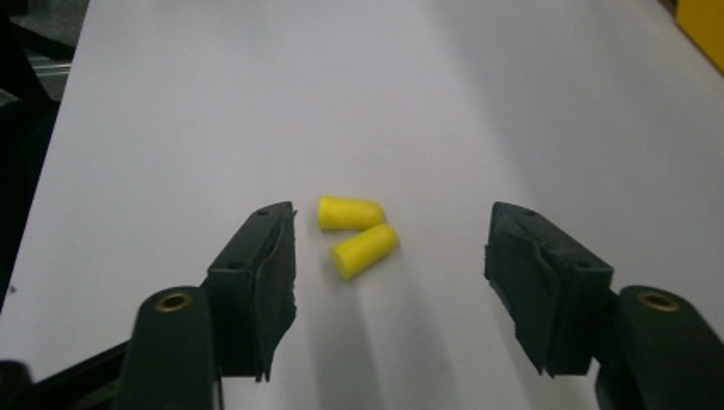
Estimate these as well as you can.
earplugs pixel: (366, 251)
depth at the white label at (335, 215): White label not found
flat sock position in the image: Not in frame
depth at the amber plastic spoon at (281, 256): Not in this picture
